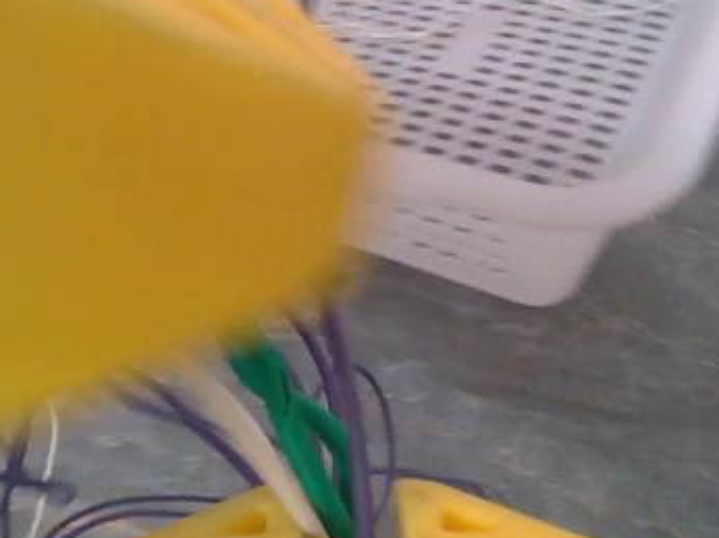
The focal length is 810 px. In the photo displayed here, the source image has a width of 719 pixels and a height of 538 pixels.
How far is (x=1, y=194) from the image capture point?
0.040 m

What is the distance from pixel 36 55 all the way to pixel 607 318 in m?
0.286

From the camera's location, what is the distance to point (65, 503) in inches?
11.54

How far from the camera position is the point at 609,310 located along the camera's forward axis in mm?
303

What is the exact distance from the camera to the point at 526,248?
0.250 metres

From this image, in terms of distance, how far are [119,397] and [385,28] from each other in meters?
0.227

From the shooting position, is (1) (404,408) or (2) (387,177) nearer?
(2) (387,177)

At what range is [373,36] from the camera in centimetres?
41.1

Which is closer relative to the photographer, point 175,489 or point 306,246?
point 306,246

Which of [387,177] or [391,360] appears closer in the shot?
[387,177]

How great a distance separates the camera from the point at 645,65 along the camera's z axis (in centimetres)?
36.8

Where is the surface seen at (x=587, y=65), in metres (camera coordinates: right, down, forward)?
(0.107, -0.096, 0.375)

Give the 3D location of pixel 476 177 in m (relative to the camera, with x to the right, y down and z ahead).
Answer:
(0.031, -0.024, 0.212)

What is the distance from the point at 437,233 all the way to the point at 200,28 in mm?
229

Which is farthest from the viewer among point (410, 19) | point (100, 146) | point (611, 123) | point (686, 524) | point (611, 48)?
point (410, 19)

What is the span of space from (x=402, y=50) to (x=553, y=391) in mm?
196

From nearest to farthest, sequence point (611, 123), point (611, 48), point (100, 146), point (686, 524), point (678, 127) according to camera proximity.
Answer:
1. point (100, 146)
2. point (678, 127)
3. point (686, 524)
4. point (611, 123)
5. point (611, 48)

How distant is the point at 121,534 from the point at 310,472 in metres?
0.218

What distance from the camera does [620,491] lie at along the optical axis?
10.38 inches

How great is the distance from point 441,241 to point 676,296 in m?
0.095

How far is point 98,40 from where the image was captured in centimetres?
4.0

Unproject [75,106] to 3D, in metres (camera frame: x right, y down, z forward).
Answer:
(-0.014, -0.008, 0.040)

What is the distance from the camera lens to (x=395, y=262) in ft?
1.091
